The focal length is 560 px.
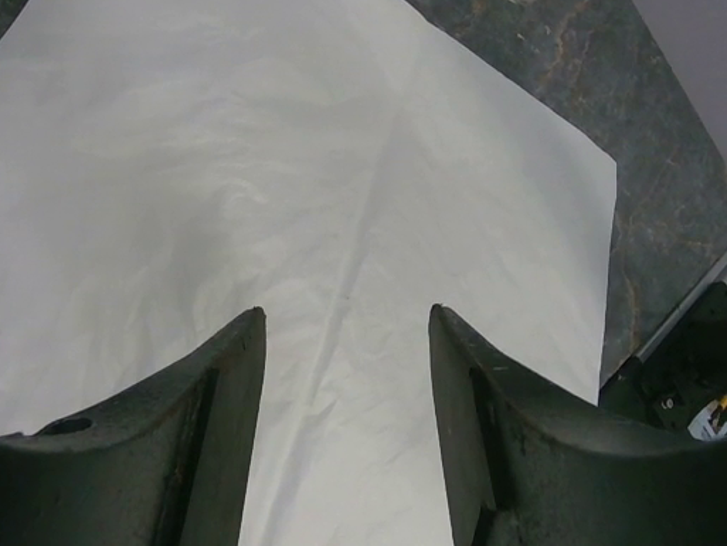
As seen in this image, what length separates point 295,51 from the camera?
42.3 centimetres

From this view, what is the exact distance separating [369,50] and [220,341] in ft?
1.311

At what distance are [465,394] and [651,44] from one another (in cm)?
73.9

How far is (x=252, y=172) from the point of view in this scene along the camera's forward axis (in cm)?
38.9

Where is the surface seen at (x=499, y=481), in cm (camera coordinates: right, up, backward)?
(2.0, -3.0, -8.1)

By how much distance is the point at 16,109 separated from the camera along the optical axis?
0.326 m

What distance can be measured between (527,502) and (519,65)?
55.7 cm

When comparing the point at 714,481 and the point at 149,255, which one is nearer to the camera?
the point at 714,481

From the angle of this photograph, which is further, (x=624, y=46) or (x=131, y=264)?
(x=624, y=46)

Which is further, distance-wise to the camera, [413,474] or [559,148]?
[559,148]

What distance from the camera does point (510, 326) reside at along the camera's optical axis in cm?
47.1

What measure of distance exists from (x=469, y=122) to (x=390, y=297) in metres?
0.190

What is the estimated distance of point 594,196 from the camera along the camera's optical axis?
0.561 m

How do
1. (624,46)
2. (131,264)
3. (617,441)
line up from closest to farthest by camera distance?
1. (617,441)
2. (131,264)
3. (624,46)

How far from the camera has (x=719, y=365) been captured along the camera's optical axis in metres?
0.524

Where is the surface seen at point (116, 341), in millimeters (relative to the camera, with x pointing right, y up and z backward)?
(-146, -40, -326)

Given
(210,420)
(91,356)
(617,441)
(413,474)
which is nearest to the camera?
(617,441)

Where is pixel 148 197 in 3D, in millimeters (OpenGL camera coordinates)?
(-139, 48, -352)

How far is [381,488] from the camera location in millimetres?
383

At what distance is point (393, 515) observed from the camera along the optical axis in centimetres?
38.3

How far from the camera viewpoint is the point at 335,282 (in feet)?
1.315

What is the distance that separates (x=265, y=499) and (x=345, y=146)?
10.14 inches
